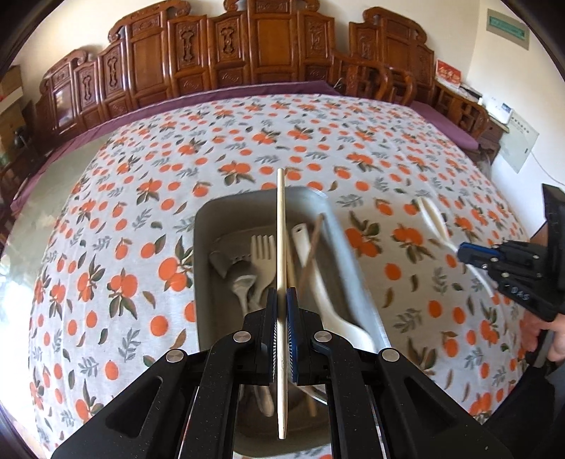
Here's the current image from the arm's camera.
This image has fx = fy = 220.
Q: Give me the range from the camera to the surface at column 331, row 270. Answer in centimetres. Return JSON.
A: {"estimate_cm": 21.1}
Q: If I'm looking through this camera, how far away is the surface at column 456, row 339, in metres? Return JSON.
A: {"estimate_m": 0.164}
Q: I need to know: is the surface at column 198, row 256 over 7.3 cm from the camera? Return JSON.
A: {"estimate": true}
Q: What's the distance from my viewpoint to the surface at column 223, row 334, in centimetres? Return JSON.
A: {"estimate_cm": 17.4}
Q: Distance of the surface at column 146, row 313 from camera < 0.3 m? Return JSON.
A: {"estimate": true}
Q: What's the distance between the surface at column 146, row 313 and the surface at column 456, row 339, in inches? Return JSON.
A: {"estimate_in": 13.2}
